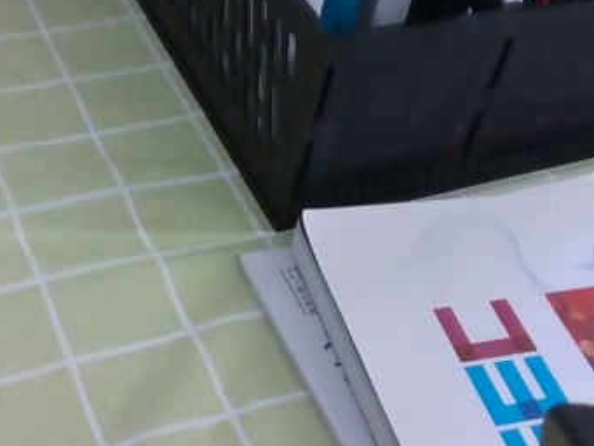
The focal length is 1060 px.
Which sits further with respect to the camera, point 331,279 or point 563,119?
point 563,119

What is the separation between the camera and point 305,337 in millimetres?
415

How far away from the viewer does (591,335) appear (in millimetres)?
431

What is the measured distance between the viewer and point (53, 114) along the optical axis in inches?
19.20

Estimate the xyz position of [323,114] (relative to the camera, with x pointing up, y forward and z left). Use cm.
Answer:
(4.2, 40.9, -1.0)

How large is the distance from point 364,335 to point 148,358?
0.082m

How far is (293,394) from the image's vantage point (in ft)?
1.306

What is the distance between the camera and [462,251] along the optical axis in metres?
0.451

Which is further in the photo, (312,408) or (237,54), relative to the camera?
(237,54)

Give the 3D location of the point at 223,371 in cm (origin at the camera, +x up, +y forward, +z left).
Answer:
(-5.6, 39.9, 2.8)

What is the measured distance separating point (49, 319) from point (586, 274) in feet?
0.730

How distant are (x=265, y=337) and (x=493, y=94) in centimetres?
14.0

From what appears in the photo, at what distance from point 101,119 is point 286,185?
106mm

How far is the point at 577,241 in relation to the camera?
469 mm

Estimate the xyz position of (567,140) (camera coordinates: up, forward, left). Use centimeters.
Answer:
(3.9, 50.4, -12.5)

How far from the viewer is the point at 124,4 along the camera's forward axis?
22.04 inches

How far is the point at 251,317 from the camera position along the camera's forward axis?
42.0 cm

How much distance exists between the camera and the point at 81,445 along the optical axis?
14.44 inches

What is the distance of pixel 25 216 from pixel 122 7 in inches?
6.47

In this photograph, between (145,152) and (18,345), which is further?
(145,152)

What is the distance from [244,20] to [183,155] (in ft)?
0.231
